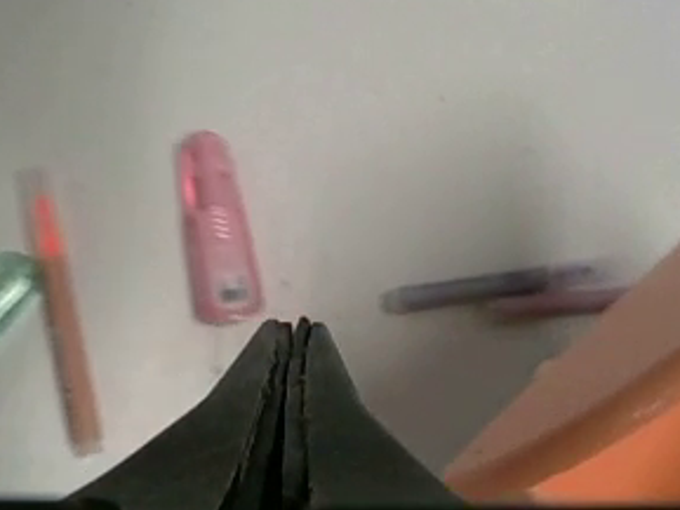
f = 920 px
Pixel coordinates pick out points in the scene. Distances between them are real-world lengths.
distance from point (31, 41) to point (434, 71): 191 millimeters
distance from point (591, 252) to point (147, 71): 232 millimeters
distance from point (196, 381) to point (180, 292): 39 millimeters
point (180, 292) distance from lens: 394 millimeters
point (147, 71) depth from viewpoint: 413 millimeters
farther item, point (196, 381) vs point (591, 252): Point (591, 252)
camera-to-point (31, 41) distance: 401 millimeters
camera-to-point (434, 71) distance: 458 millimeters
